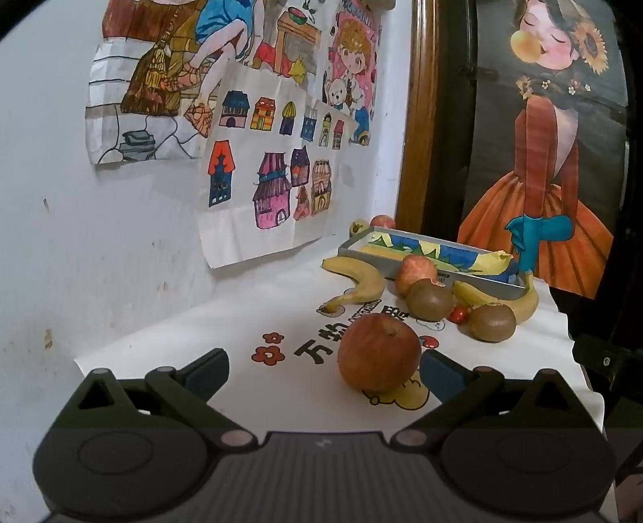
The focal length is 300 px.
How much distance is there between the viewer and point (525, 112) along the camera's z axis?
69.0cm

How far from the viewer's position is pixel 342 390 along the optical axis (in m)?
0.245

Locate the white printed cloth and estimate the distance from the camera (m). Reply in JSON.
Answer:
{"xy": [241, 322], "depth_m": 0.328}

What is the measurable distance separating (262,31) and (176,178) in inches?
9.42

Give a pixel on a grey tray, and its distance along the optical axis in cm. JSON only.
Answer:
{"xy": [474, 280], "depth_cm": 43.5}

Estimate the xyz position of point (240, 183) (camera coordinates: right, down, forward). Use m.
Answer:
(-0.107, -0.124, 0.364)

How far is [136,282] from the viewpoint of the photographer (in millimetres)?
267

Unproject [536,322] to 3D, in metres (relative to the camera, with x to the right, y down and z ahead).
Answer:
(0.344, 0.071, 0.388)

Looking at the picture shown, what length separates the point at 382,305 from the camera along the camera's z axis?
1.335 ft

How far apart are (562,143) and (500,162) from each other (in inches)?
9.99

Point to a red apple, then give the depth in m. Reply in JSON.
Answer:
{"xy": [379, 352], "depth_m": 0.221}

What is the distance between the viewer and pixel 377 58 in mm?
606

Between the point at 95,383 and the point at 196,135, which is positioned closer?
the point at 95,383

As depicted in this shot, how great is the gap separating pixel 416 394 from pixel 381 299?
19.8cm

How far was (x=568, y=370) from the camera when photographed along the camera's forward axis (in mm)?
272

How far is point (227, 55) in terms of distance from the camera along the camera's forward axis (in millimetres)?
268

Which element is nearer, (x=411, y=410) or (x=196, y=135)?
(x=411, y=410)

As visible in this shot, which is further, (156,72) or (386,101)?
(386,101)

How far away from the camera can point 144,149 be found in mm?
232

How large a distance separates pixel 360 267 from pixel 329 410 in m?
0.279
